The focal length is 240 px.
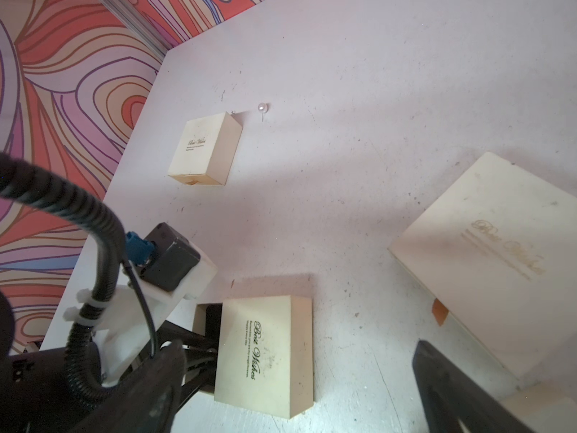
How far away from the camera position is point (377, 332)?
0.19 m

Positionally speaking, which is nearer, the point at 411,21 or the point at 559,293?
the point at 559,293

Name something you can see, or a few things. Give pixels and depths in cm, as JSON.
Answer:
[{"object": "larger cream box", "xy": [507, 254], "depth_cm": 13.8}]

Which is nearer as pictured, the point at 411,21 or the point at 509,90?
the point at 509,90

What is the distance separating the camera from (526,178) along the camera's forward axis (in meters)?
0.14

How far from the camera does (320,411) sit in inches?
7.70

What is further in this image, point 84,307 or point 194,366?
point 194,366

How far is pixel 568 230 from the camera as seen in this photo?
128 millimetres

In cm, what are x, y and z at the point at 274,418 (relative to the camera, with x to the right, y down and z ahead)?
(-1.2, 16.6, 21.3)

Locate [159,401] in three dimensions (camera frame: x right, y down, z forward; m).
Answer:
(-0.041, 0.055, 0.079)

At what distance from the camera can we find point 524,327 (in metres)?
0.12

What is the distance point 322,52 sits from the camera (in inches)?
13.43

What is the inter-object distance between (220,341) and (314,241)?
12.7cm

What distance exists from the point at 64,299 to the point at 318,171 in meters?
0.57

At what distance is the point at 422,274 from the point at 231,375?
0.581ft

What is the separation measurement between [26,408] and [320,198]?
0.806 ft

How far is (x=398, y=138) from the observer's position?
237 millimetres

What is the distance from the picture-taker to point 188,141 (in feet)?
1.24
